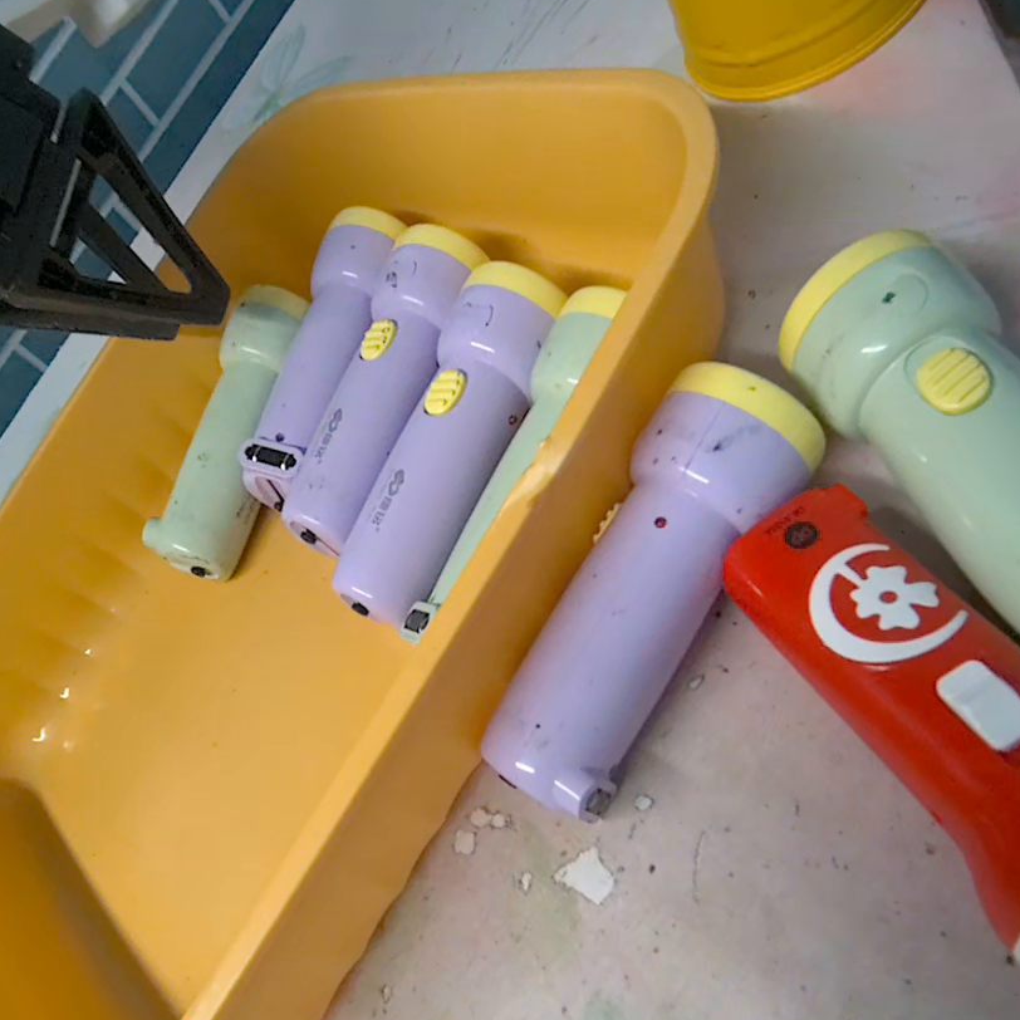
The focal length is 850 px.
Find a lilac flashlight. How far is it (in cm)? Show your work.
Pixel: (634, 594)
Opposite edges: (520, 788), (770, 385)
Span in the image = √((770 − 520)² + (788 − 385)²) = 474 px
Physical span ≈ 11.9 cm
Depth = focal length × physical span / span in the image = 850 × 11.9 / 474 = 21.3 cm
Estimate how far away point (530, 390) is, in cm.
28.0
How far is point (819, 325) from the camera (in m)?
0.23
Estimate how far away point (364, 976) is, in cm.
26.7
